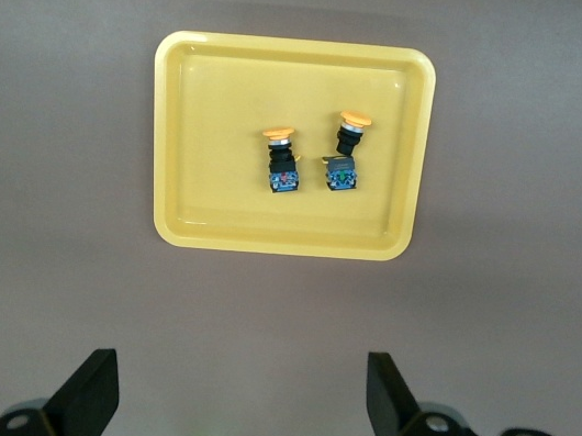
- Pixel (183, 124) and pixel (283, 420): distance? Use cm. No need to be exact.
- 46 centimeters.
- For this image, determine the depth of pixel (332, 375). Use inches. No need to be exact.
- 25 inches.
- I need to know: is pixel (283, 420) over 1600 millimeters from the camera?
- No.
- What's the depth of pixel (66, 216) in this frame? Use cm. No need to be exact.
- 56 centimeters.
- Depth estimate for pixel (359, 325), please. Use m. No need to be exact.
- 0.62 meters.
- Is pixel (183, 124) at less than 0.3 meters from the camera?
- No.
